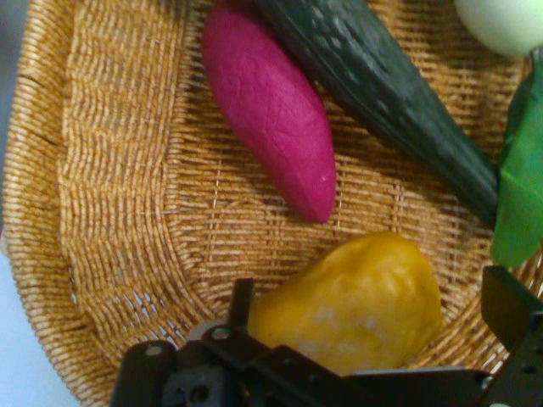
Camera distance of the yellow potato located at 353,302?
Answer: 20.1 cm
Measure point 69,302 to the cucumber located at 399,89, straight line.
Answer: 15.6 cm
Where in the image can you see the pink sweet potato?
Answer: 271,106
